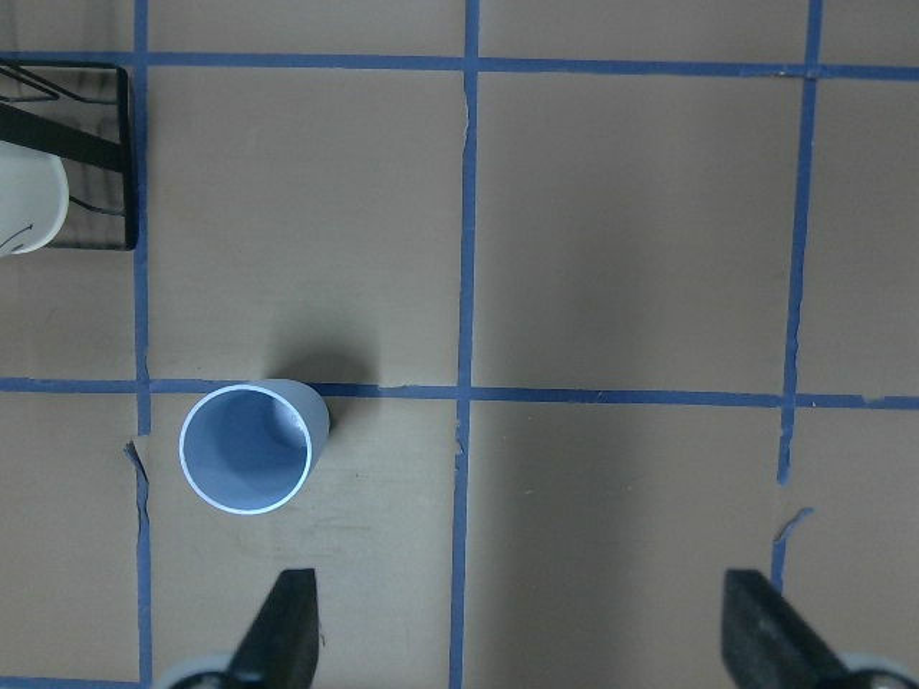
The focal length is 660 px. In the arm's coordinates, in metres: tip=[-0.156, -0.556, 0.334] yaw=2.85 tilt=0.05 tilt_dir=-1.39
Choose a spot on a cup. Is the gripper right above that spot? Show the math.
Cup: pixel (253, 438)
Going straight down, the gripper lands at: (490, 394)
Offset right in the image ~ -0.170 m
Offset up in the image ~ -0.027 m
Image right, in the arm's axes = (cos(yaw), sin(yaw)) = (cos(2.85), sin(2.85)) = (-0.958, 0.287)
Image up, in the arm's axes = (-sin(yaw), cos(yaw)) = (-0.287, -0.958)
Move = offset right * image right + offset up * image up = -0.170 * (-0.958, 0.287) + (-0.027) * (-0.287, -0.958) = (0.171, -0.023) m
New position = tip + move = (-0.156, -0.556) + (0.171, -0.023) = (0.015, -0.579) m
Length of the move = sqrt(0.171**2 + (-0.023)**2) = 0.173 m
Lined up (within 0.02 m)? 0.173 >= 0.02, so no
